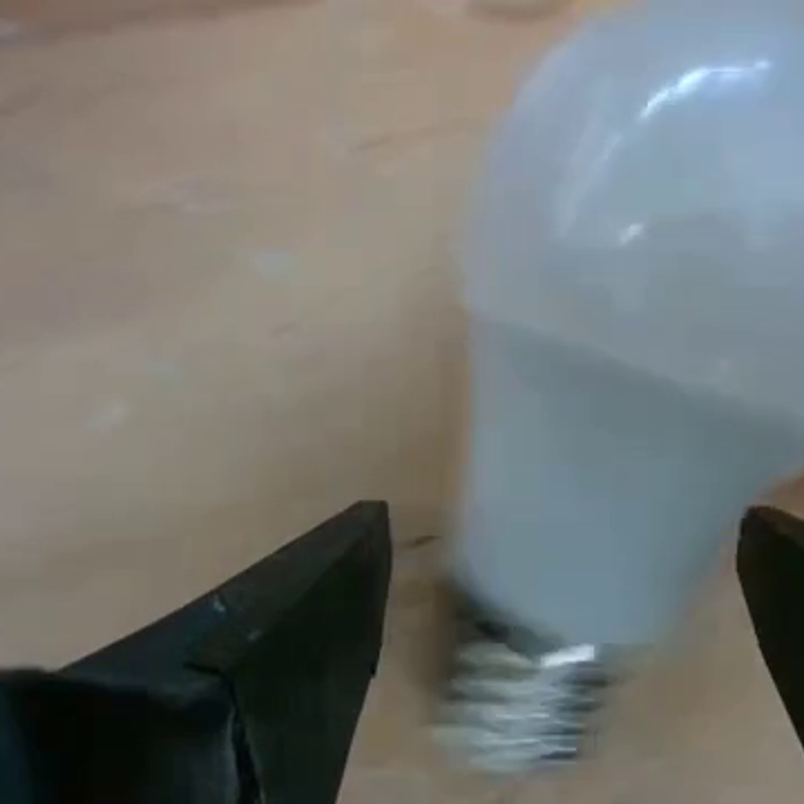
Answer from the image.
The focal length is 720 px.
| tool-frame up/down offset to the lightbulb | 0.02 metres up |
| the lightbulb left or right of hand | Right |
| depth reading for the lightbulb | 0.12 metres |
